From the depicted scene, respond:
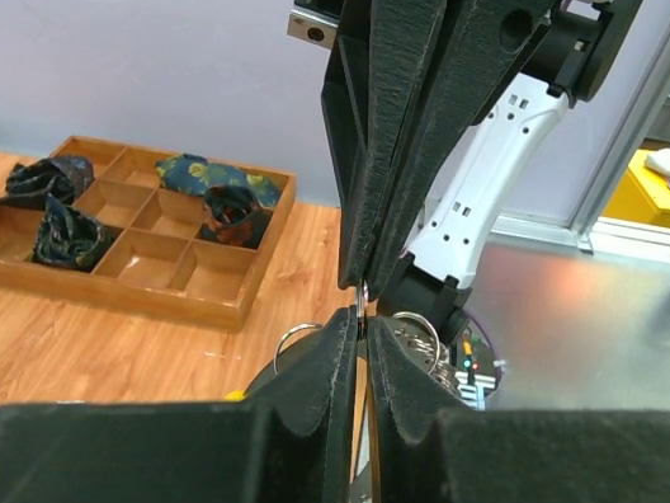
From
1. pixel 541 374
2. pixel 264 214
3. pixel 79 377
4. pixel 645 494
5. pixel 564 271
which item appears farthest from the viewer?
pixel 564 271

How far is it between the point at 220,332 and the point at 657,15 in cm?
64.0

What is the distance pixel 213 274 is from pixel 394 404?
23.13 inches

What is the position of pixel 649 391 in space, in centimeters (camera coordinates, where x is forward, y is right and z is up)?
(56.3, 37.4, -16.7)

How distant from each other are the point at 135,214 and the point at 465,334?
0.480 meters

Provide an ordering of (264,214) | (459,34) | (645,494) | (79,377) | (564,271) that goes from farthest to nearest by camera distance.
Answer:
(564,271) > (264,214) > (79,377) > (459,34) > (645,494)

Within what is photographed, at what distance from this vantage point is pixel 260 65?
2.285 feet

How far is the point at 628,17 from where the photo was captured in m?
0.387

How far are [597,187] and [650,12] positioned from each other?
240 mm

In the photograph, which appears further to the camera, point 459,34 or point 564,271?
point 564,271

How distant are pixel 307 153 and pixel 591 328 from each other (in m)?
0.481

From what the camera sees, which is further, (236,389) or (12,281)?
(12,281)

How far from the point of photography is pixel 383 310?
0.484 m

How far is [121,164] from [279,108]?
0.247 metres

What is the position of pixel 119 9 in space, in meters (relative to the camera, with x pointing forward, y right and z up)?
(0.681, -0.288, 0.324)

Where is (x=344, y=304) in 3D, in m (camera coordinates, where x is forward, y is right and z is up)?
(0.633, 0.012, -0.067)

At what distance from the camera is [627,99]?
0.638 m

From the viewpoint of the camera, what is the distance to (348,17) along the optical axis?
15.2 centimetres

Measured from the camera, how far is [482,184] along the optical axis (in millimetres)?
443

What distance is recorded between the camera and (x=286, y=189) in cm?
71.7

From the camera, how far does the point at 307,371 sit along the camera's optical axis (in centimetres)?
9.7

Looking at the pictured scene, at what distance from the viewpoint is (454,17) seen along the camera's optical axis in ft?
0.393

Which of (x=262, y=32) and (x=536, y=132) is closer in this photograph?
(x=536, y=132)
